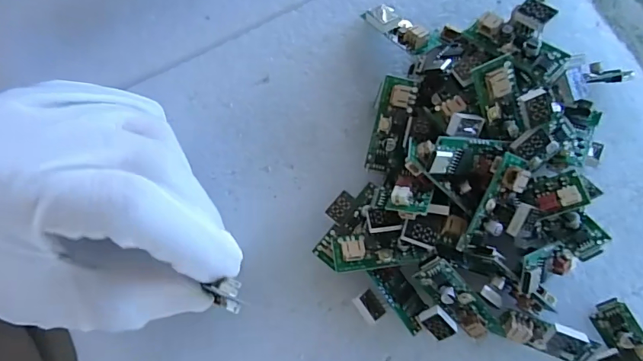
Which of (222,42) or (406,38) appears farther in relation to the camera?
(222,42)

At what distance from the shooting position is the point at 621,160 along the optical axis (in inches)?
7.42

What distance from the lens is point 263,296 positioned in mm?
179

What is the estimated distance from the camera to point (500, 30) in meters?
0.166

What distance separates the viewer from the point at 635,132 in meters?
0.192

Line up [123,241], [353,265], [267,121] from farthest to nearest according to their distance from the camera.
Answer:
[267,121], [353,265], [123,241]

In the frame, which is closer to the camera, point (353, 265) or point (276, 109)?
point (353, 265)

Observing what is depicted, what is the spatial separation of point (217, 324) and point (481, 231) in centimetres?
11.1

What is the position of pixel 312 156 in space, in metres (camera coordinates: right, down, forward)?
(-0.004, -0.011, 0.192)

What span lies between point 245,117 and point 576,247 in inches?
5.61

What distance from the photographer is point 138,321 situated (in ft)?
0.520

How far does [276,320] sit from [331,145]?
0.078 metres

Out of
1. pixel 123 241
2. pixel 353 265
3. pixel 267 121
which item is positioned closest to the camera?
pixel 123 241

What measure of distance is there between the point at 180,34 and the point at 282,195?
90mm

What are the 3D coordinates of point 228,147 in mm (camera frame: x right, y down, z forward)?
(-41, -15, 193)

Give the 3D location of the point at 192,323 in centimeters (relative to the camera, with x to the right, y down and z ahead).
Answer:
(-5.3, 5.9, 17.9)

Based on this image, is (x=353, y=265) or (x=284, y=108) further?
(x=284, y=108)

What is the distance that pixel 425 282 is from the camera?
0.164m

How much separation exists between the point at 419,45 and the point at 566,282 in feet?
0.378

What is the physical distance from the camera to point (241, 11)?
207mm

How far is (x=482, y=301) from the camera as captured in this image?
0.166 meters

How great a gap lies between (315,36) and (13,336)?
0.855ft

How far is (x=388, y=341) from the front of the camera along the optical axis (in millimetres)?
174
